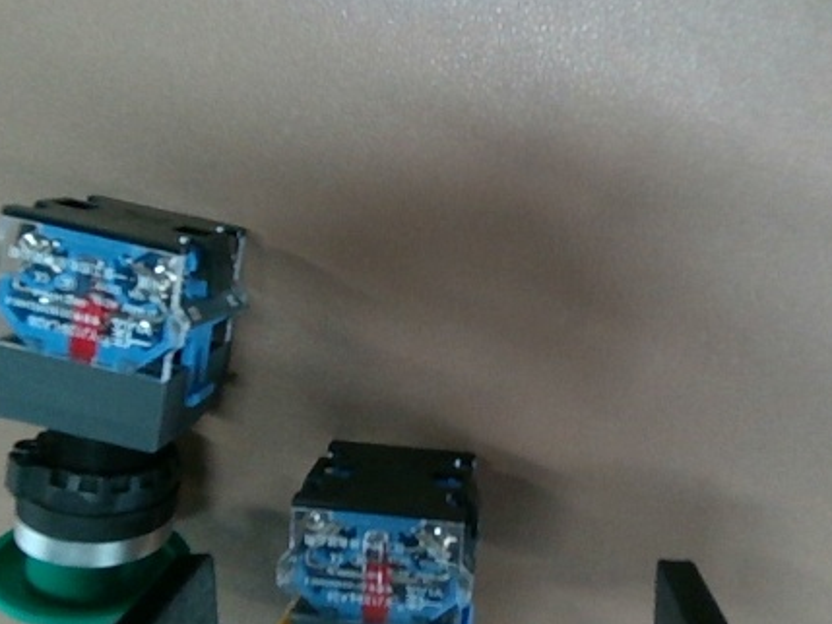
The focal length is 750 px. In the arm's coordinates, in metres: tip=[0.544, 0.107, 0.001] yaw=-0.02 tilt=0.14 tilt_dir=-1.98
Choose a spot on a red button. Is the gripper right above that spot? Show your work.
Red button: at (375, 564)
Where the gripper would land: (442, 578)
Error right in the image ≈ -0.009 m
Error up in the image ≈ 0.017 m
Image right, in the arm's axes = (cos(yaw), sin(yaw)) = (cos(-0.02), sin(-0.02)) = (1.000, -0.020)
Image up, in the arm's axes = (-sin(yaw), cos(yaw)) = (0.020, 1.000)
Move = error right × image right + error up × image up = -0.009 × (1.000, -0.020) + 0.017 × (0.020, 1.000) = (-0.009, 0.017) m
Goal = tip + move = (0.544, 0.107) + (-0.009, 0.017) = (0.535, 0.124) m
Distance to move = √((-0.009)² + 0.017²) = 0.019 m
Lined up (within 0.02 m)? 0.019 < 0.02, so yes
